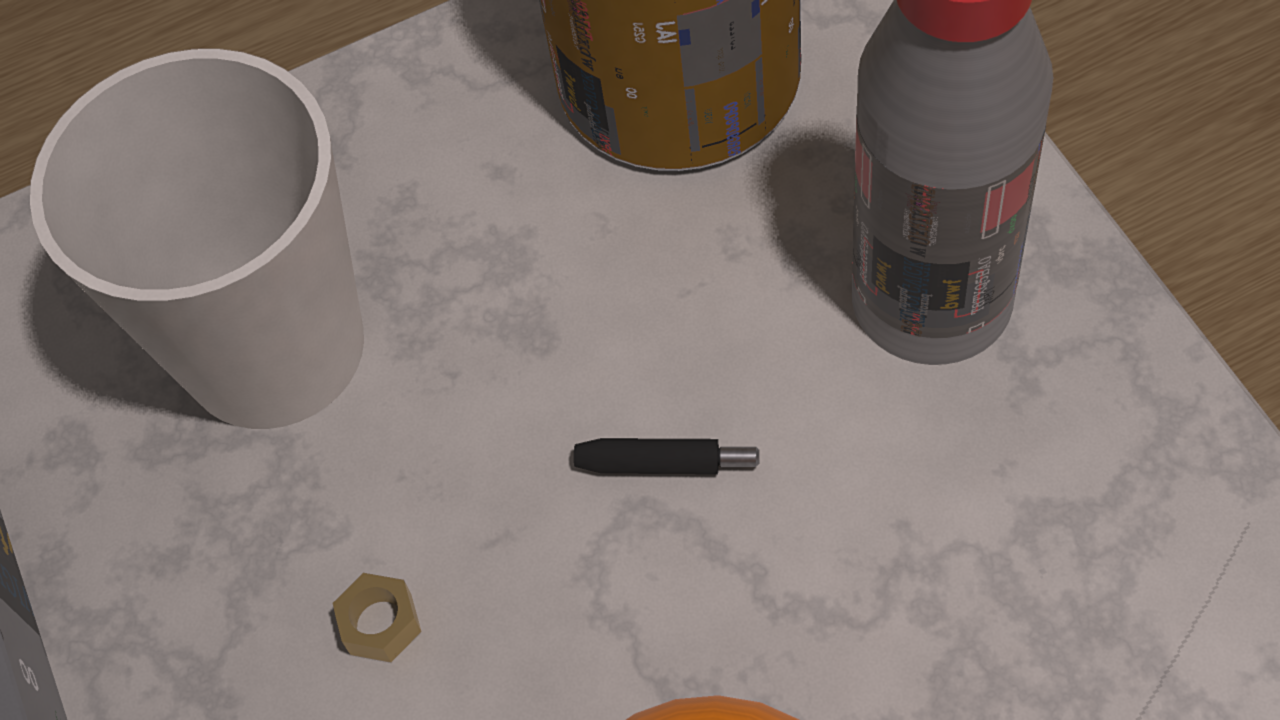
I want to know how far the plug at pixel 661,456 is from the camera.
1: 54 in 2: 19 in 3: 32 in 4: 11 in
2
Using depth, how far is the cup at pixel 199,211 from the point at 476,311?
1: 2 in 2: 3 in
2
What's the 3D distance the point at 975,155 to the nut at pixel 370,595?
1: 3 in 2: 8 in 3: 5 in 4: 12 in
2
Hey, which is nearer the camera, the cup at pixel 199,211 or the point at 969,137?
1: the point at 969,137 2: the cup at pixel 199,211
1
